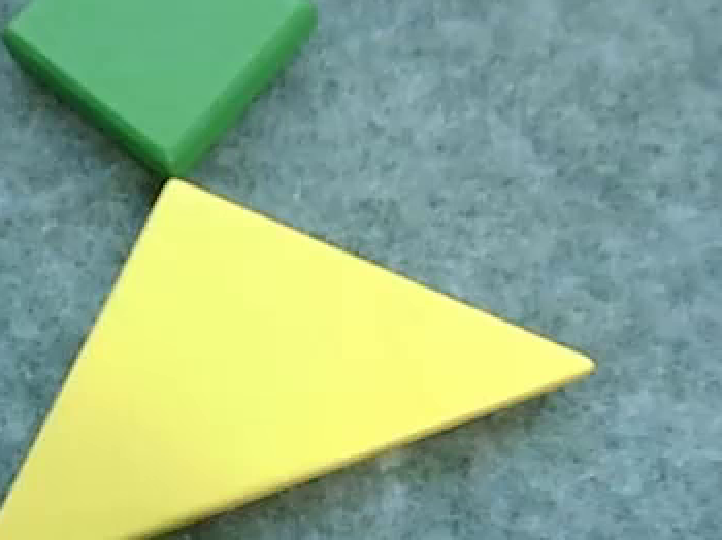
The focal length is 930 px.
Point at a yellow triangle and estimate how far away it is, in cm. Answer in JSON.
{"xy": [254, 359], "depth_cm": 13.1}
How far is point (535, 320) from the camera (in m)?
0.144
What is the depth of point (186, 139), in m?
0.138
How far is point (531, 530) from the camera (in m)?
0.138
